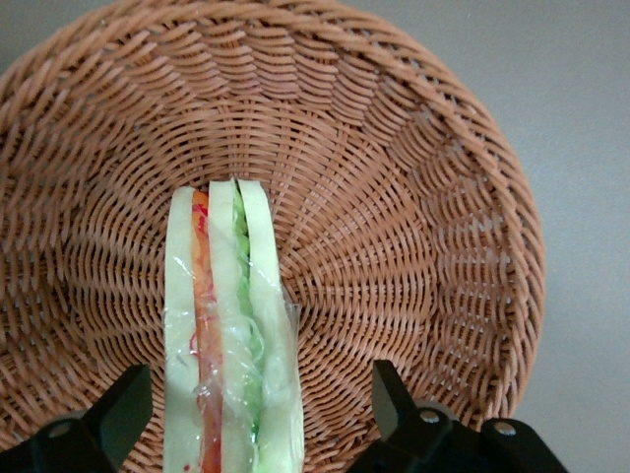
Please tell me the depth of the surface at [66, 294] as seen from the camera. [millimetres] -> 222 millimeters
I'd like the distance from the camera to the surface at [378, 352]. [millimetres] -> 230 millimeters
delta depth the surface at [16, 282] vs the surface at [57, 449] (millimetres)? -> 103 millimeters
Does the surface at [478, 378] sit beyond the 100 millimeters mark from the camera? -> Yep
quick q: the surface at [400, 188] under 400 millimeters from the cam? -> Yep
